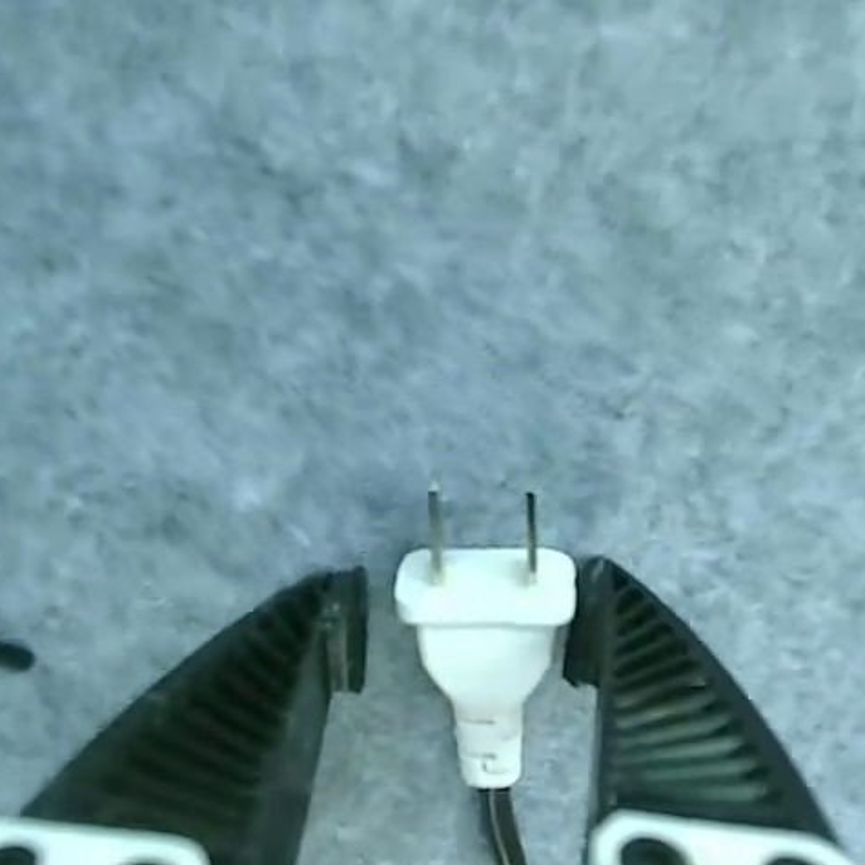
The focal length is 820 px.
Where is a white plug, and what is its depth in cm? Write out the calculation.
Pixel: (485, 610)
Opposite edges: (398, 606), (552, 656)
Span in pixels = sqrt((552 - 398)**2 + (656 - 606)**2) = 162 px
True span ~ 2.2 cm
Distance = focal length * true span / span in pixels = 820 * 2.2 / 162 = 11.1 cm
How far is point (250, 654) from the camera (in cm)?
10.1
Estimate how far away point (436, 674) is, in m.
0.111
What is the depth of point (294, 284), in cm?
10.5
